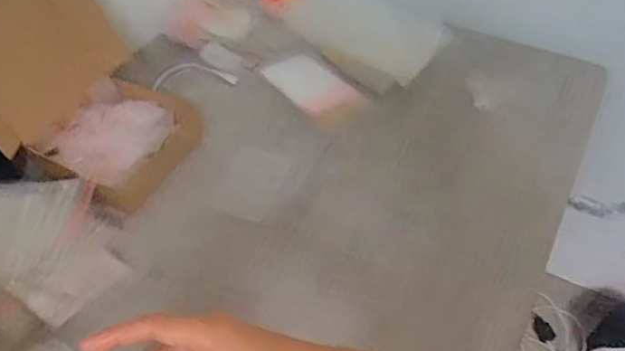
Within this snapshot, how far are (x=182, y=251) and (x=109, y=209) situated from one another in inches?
3.88

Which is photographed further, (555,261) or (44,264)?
(555,261)

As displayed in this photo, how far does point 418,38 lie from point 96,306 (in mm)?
695

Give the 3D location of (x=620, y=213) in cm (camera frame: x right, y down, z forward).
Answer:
(70.3, 8.7, 124.9)

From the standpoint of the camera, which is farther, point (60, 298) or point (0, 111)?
point (0, 111)

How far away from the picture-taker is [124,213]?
636 mm

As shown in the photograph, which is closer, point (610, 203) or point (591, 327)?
point (610, 203)

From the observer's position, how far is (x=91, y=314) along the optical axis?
569 millimetres

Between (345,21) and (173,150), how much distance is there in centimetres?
44.1

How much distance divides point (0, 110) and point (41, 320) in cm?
28.2

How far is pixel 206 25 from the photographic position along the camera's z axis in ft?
2.887

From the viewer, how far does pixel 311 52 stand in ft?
2.913

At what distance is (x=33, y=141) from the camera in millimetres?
687

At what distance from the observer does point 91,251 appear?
600 millimetres

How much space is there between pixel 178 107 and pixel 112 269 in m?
0.261

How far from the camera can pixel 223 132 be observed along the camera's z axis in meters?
0.765

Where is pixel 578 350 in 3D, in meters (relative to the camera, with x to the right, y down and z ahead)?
(0.710, 0.469, 1.436)

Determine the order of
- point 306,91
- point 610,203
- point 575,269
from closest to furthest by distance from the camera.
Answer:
point 306,91
point 610,203
point 575,269

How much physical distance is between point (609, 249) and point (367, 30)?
0.823 m

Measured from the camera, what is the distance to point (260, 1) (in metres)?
0.954

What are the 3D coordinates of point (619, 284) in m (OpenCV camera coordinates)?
(0.765, 0.274, 1.356)

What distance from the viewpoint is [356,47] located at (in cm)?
104.5

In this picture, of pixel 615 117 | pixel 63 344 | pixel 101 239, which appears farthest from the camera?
pixel 615 117
